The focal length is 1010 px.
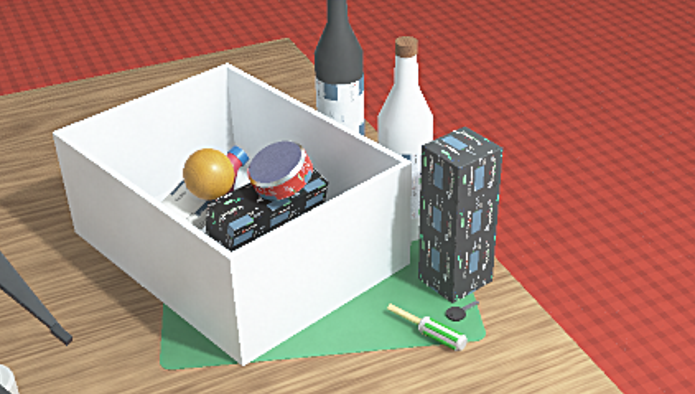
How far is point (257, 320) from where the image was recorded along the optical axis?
1.25 metres

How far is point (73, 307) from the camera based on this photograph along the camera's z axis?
137.7 centimetres

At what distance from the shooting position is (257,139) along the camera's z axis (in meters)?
1.60

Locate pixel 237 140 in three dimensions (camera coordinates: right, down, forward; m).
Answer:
(-0.175, -0.089, 1.644)

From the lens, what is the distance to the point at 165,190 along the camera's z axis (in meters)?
1.59

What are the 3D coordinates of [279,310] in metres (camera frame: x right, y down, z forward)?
(-0.086, 0.143, 1.276)

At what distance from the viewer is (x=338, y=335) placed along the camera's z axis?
131.4cm

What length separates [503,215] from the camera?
2.75 metres

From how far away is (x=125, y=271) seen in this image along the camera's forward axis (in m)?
1.43

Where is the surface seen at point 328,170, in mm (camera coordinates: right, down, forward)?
(-27, -38, 1482)

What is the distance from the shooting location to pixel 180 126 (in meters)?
1.56

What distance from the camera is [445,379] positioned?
1241 mm

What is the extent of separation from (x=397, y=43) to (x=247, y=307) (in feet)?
1.30

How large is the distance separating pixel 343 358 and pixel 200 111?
502mm
